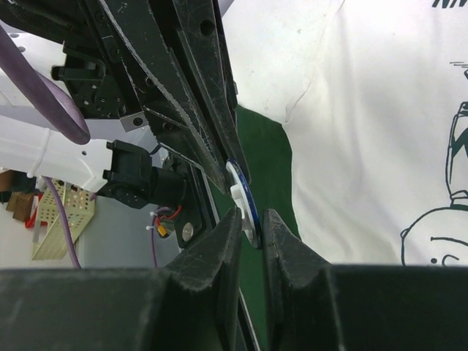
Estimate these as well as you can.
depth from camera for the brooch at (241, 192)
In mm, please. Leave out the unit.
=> 143
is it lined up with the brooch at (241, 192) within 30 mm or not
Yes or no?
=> yes
